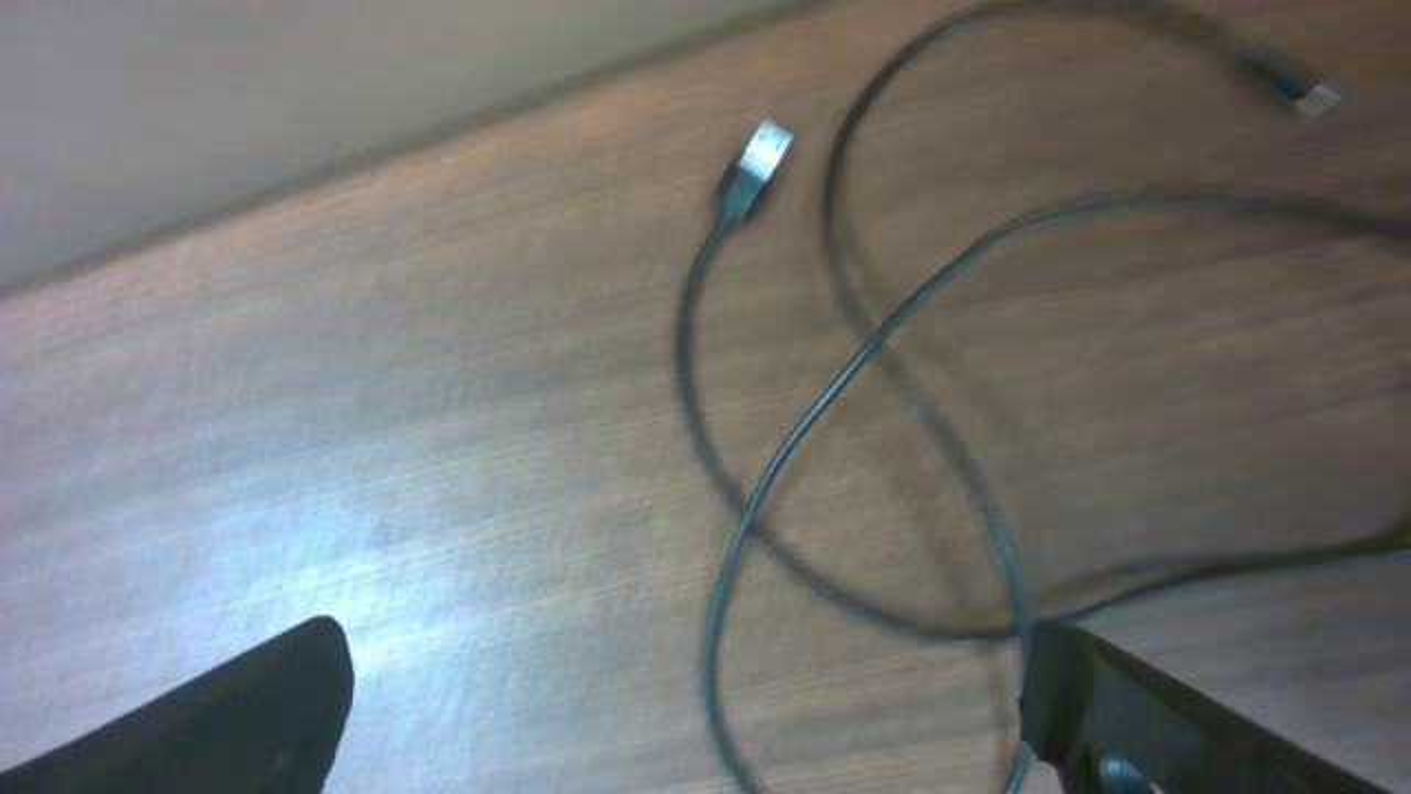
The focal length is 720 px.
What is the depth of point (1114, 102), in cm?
23.4
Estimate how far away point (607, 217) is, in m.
0.256
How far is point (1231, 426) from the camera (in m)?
0.214
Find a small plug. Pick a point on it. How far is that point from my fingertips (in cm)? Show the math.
Where the fingertips would meet: pixel (696, 657), depth ≈ 9.5 cm
Small plug: pixel (746, 179), depth ≈ 24.4 cm
Forward = object depth - fingertip depth = 24.4 - 9.5 = 14.9 cm
Right of the fingertips ≈ 1.7 cm
Down from the fingertips ≈ -10.8 cm
Total distance = √(forward² + right² + down²) = √(14.9² + 1.7² + (-10.8)²) = 18.5 cm
